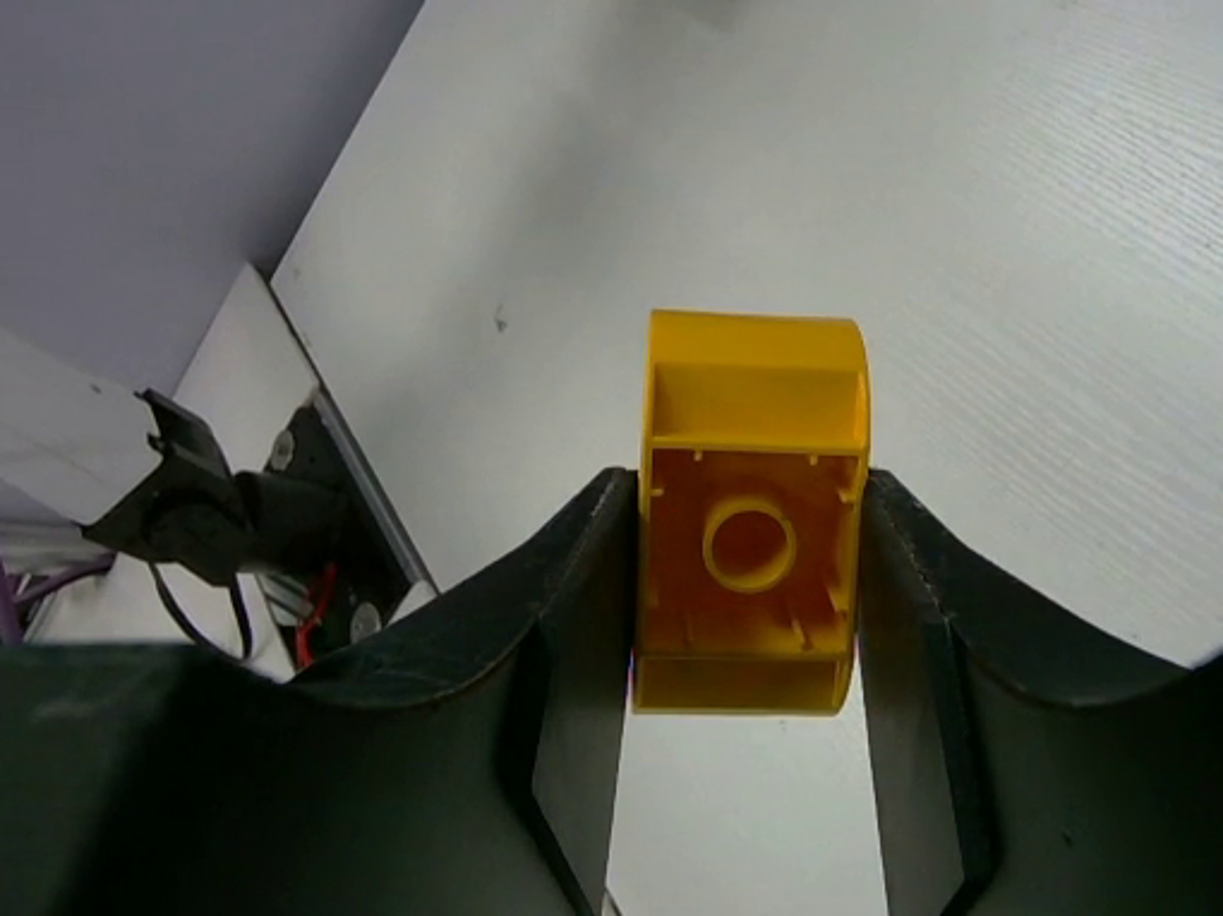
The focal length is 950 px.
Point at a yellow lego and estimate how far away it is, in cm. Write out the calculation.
Position in the image: (756, 437)
Opposite edges: (742, 710), (762, 317)
Apparent size = sqrt((762 - 742)^2 + (710 - 317)^2) = 394 px
Physical size: about 5.7 cm
Distance from the camera = focal length * physical size / apparent size = 950 * 5.7 / 394 = 13.7 cm
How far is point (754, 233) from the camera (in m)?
0.46
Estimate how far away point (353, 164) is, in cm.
72.4
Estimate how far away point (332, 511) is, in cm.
59.3
